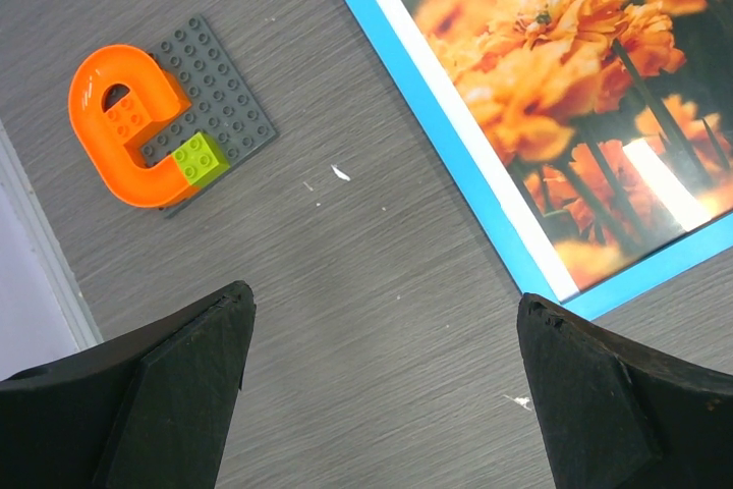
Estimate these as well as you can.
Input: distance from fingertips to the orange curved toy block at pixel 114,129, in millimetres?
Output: 337 mm
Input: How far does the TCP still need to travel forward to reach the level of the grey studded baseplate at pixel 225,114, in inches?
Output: 9 in
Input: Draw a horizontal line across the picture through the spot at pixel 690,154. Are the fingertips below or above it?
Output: below
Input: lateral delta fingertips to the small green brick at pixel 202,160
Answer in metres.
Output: left: 0.15 m
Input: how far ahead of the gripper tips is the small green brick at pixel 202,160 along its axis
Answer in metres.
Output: 0.20 m
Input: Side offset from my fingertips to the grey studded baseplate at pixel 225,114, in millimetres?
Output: left: 138 mm
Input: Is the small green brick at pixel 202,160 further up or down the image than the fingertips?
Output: up
